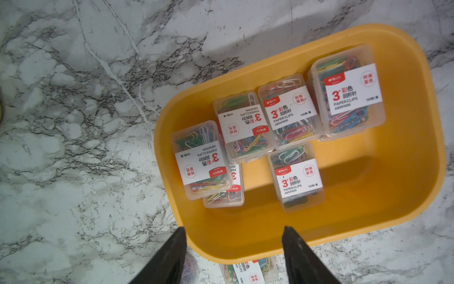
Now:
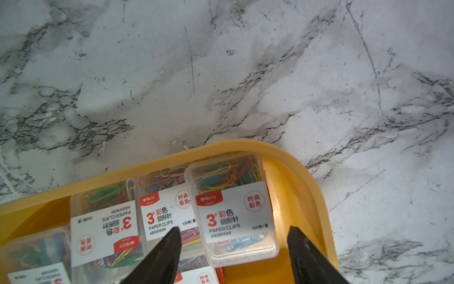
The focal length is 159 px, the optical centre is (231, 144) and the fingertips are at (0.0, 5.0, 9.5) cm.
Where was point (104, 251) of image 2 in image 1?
[246, 134]
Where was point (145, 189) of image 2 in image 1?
[264, 98]
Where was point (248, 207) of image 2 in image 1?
[364, 83]
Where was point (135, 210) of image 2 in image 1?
[261, 110]
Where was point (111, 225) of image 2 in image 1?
[247, 118]
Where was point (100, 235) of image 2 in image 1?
[241, 124]
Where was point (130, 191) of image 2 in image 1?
[251, 102]
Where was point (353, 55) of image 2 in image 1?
out of view
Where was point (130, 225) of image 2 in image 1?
[260, 119]
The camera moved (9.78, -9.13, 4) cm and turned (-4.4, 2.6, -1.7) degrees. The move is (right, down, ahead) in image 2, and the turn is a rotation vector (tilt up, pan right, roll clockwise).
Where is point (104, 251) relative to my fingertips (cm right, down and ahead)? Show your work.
In image 1: (246, 134)
Lens distortion: small
Without the rotation = (246, 134) rotated by (4.4, -2.6, 1.7) degrees = (239, 122)
Disparity in x = 239 - 104 = 135 px
Pixels from centre = 239 - 231 = 8 px
Depth = (focal length · move right - pixels from centre · move ahead) / disparity = (159 · 9.78 - 8 · 4) / 135 = (1555.02 - 32) / 135 = 1523.02 / 135 = 11.3 cm
Right of the camera ≈ -9.2 cm
Down from the camera ≈ 7.2 cm
Offset = (right, down, depth) - fingertips = (-9.2, 7.2, 11.3) - (0.0, 5.0, 9.5) = (-9.2, 2.2, 1.8) cm
Would the fingertips close on that exact spot? no
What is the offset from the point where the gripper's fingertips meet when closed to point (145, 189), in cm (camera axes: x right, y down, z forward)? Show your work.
In image 1: (264, 98)
Lens distortion: small
Without the rotation = (264, 98) rotated by (4.4, -2.6, 1.7) degrees = (259, 86)
Disparity in x = 259 - 145 = 114 px
Pixels from centre = 259 - 231 = 28 px
Depth = (focal length · move right - pixels from centre · move ahead) / disparity = (159 · 9.78 - 28 · 4) / 114 = (1555.02 - 112) / 114 = 1443.02 / 114 = 12.7 cm
Right of the camera ≈ -6.9 cm
Down from the camera ≈ 3.3 cm
Offset = (right, down, depth) - fingertips = (-6.9, 3.3, 12.7) - (0.0, 5.0, 9.5) = (-6.9, -1.7, 3.2) cm
Would the fingertips close on that exact spot? no
